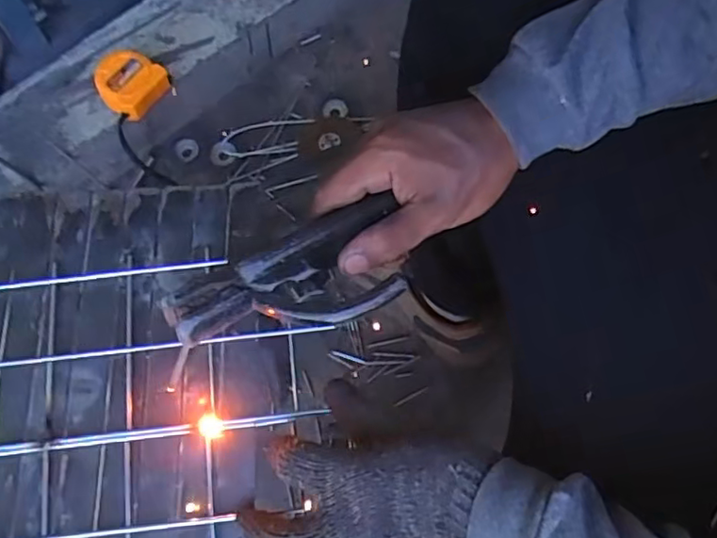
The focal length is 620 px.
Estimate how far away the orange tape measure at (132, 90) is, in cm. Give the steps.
Edge pixels: (106, 54), (154, 105)
Physical size: about 9.1 cm
Apparent size = sqrt((154 - 106)^2 + (105 - 54)^2) = 70 px
Distance = focal length * physical size / apparent size = 620 * 9.1 / 70 = 80.6 cm
